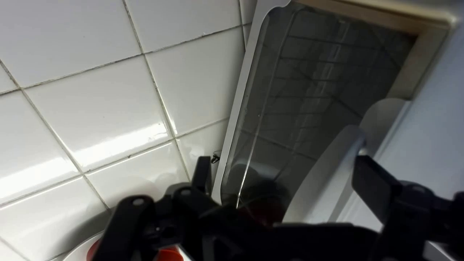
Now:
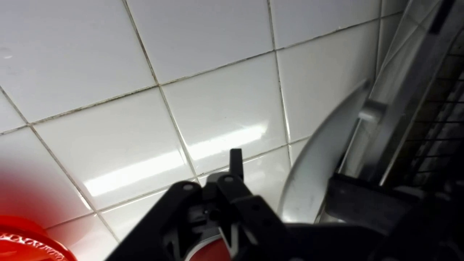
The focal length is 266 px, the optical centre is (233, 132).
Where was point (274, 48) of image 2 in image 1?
[142, 51]
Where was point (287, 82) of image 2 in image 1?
[162, 83]
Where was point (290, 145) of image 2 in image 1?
[177, 138]
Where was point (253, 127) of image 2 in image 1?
[136, 125]
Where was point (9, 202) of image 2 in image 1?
out of view
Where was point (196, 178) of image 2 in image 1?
[83, 175]
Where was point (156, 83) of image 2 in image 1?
[17, 87]
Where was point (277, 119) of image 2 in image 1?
[159, 116]
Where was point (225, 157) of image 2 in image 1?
[112, 154]
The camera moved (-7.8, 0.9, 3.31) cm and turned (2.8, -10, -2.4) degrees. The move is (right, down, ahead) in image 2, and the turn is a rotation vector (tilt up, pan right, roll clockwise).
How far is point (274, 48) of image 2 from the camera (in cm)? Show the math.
Match in image 1: (142, 51)
Lens distortion: small
Corrected for the turn = (142, 51) rotated by (-2.8, 10, 2.4) degrees = (195, 65)
Parallax in x = 195 - 274 = -79 px
Pixels from centre = 195 - 233 = -38 px
Depth = (focal length · move right - pixels from centre · move ahead) / parallax = (266 · (-7.8) - (-38) · 3.31) / (-79) = (-2074.8 - (-125.78)) / (-79) = -1949.02 / (-79) = 24.7 cm
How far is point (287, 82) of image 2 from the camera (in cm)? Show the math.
Match in image 1: (162, 83)
Lens distortion: small
Corrected for the turn = (162, 83) rotated by (-2.8, 10, 2.4) degrees = (212, 96)
Parallax in x = 212 - 287 = -75 px
Pixels from centre = 212 - 233 = -21 px
Depth = (focal length · move right - pixels from centre · move ahead) / parallax = (266 · (-7.8) - (-21) · 3.31) / (-75) = (-2074.8 - (-69.51)) / (-75) = -2005.29 / (-75) = 26.7 cm
